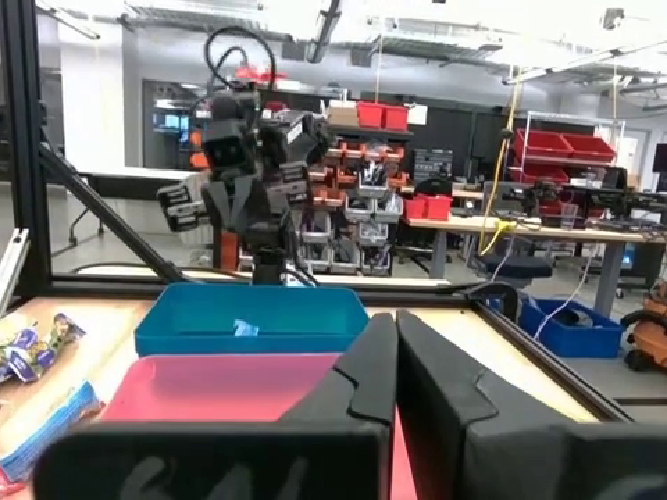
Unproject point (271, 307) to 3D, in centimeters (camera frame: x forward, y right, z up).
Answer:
(60.1, -8.2, -7.7)

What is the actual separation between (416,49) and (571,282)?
270.2 centimetres

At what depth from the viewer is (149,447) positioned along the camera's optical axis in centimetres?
3.4

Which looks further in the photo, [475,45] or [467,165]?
[475,45]

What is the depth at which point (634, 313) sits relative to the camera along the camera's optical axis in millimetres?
2376

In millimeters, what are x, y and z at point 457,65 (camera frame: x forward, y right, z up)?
(4532, 1266, 1871)

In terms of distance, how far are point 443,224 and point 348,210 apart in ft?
1.58

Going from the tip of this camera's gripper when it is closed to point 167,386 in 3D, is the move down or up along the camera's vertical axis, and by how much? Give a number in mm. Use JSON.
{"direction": "down", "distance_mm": 100}

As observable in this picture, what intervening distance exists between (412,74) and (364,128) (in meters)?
2.80

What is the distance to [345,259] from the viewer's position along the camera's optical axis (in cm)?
226.6

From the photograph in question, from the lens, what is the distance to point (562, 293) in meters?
3.25

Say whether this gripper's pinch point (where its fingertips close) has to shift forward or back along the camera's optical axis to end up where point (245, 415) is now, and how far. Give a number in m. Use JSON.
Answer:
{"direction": "forward", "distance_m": 0.302}

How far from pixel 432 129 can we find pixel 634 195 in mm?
1598

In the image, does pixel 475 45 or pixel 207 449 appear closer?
pixel 207 449

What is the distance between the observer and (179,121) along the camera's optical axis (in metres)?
4.55

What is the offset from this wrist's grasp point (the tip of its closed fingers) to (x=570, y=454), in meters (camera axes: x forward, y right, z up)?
(-0.075, 0.004, 0.003)

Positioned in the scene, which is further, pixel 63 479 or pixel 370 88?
pixel 370 88

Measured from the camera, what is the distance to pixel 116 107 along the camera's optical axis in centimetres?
446.8

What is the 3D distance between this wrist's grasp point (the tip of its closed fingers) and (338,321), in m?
0.50

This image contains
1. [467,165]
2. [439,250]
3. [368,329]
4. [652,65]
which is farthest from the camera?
[652,65]

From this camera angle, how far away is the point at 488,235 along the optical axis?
2.35 m

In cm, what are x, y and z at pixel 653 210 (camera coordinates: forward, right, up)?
(334.2, 245.1, 30.3)

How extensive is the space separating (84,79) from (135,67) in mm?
490

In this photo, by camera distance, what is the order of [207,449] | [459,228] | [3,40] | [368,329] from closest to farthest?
[207,449], [368,329], [3,40], [459,228]

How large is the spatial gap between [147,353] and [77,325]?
177 millimetres

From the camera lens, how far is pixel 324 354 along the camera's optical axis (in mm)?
421

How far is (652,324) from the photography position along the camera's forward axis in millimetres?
2296
